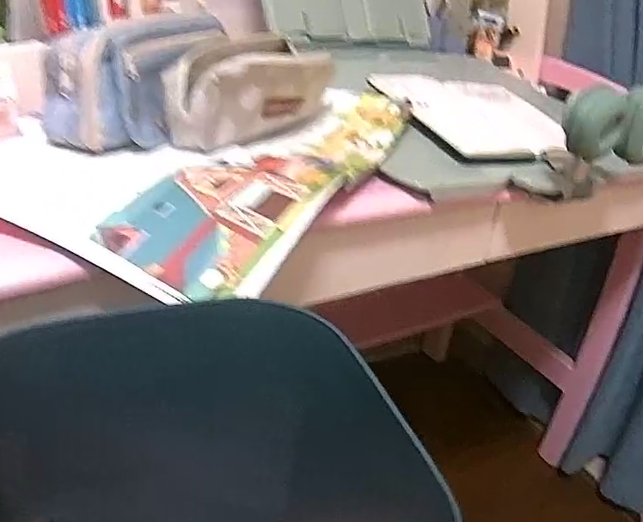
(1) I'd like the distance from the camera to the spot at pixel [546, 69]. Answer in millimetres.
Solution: Looks like 1211 mm.
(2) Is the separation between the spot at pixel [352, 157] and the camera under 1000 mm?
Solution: yes
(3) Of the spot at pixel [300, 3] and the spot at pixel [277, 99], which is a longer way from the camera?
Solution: The spot at pixel [300, 3], I'd say.
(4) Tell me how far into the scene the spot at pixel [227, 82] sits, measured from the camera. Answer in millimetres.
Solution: It's about 511 mm away.
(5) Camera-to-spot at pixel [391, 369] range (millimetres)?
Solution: Looks like 1622 mm.
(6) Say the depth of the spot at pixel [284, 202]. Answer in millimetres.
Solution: Its depth is about 469 mm.
